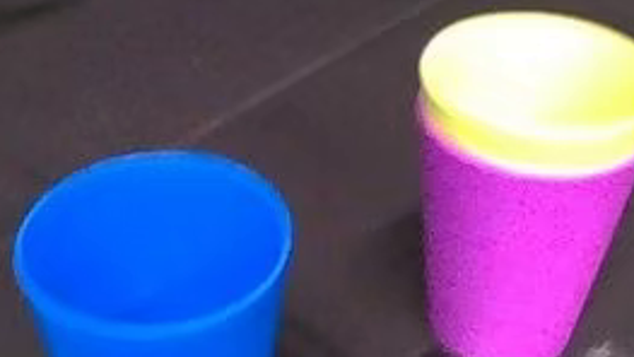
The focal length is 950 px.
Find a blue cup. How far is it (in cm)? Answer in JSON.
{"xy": [155, 259], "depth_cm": 26.0}
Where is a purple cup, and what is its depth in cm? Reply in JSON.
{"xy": [519, 240], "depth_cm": 25.1}
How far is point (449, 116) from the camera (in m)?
0.25
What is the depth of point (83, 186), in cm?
24.1
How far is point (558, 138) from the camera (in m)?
0.23
